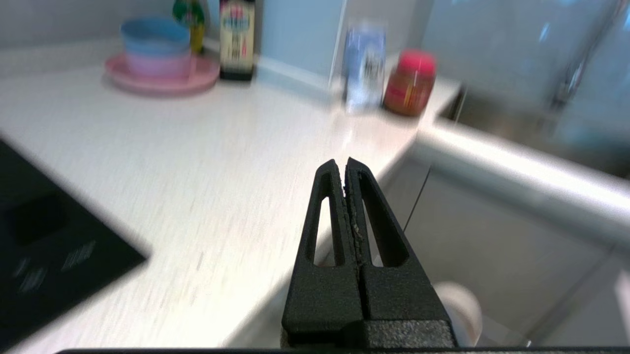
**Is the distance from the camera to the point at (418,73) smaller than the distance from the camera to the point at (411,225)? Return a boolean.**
True

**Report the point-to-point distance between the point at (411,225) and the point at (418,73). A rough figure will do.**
30 centimeters

